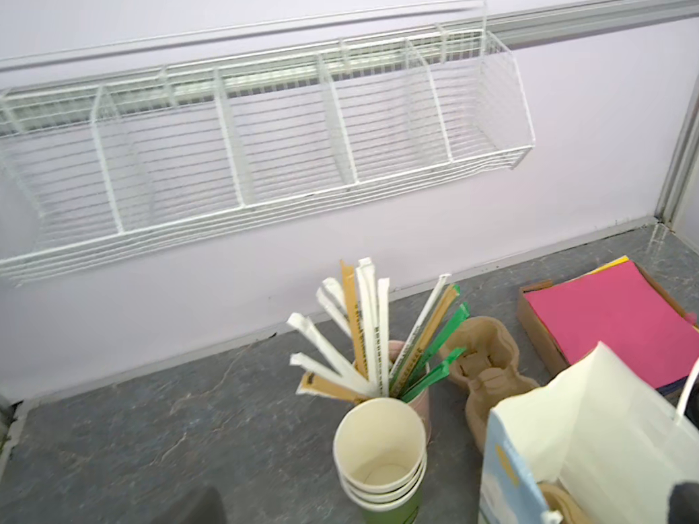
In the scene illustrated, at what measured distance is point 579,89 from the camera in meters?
0.671

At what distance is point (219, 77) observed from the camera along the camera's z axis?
52.9 cm

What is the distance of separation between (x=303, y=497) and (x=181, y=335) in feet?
1.080

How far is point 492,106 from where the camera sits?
0.631 m

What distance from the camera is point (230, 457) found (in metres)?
0.627

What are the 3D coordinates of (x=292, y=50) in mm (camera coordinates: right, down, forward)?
(-61, -233, 552)

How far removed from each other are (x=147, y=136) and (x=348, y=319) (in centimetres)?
31.6

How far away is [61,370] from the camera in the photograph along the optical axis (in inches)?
30.08

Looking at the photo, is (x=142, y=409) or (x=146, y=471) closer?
(x=146, y=471)

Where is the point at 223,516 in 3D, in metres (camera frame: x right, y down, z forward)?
(-0.026, 0.052, 0.106)

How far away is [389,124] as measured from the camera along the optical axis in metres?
0.639

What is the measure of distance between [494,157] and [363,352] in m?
0.267

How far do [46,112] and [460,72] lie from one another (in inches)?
18.82

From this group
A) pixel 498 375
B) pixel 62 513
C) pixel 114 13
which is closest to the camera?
pixel 114 13

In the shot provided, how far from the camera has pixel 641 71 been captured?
0.673 metres

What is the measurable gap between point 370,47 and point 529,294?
398 mm

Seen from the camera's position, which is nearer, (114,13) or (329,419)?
(114,13)

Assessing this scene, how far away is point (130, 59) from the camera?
0.540 m

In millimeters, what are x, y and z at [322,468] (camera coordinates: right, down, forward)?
(-28, 241, 588)

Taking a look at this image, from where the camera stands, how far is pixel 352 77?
0.571m

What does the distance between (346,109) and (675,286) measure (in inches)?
24.06

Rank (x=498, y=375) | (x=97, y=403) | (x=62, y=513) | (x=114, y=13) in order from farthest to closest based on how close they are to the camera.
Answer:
(x=97, y=403)
(x=62, y=513)
(x=498, y=375)
(x=114, y=13)

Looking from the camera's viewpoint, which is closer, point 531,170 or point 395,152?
point 395,152
